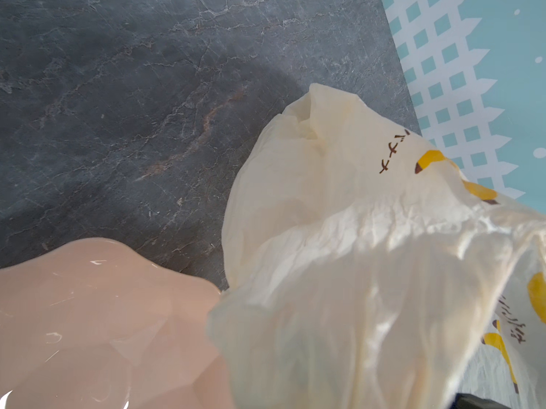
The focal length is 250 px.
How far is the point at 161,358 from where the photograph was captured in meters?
0.26

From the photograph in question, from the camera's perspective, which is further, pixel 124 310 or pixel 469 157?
pixel 469 157

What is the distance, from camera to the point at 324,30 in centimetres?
43.1

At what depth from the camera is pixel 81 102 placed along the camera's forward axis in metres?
0.26

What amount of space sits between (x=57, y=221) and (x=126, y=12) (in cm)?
21.5

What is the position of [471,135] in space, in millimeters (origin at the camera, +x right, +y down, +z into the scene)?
(475, -156, 529)

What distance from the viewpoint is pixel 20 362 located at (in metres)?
0.22

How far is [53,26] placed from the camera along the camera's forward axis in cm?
24.9

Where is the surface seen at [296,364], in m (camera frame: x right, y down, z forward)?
(0.007, 0.042, 0.071)

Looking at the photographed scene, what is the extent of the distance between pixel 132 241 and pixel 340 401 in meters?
0.23

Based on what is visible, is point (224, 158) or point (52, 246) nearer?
point (52, 246)

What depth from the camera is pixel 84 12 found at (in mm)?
261

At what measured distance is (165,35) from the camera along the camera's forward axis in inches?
11.65

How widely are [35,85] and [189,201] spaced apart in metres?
0.16

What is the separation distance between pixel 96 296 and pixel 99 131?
144 mm

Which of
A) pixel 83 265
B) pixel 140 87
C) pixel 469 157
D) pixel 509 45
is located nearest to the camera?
pixel 83 265

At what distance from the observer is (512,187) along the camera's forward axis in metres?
0.50

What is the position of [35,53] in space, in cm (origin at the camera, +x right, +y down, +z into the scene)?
(-21.1, -12.8, 24.2)

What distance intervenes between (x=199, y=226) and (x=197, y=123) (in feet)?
0.39

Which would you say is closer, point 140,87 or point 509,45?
point 140,87

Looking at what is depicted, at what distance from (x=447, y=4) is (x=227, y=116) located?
0.55 metres

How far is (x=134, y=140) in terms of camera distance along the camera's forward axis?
273 millimetres

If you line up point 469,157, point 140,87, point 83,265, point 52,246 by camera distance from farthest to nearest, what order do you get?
point 469,157 → point 140,87 → point 52,246 → point 83,265
